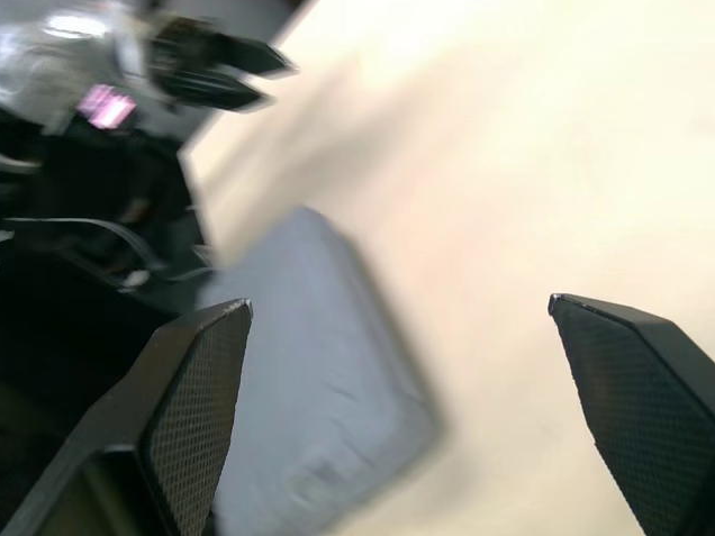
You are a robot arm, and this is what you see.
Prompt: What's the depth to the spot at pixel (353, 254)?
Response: 30.1 cm

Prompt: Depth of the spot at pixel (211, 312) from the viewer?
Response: 8.3 cm

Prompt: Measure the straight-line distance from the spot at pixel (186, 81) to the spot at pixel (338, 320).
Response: 22.7 cm

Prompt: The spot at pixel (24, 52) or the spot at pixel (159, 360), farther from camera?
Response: the spot at pixel (24, 52)

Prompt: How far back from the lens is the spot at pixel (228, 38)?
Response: 35.9 cm

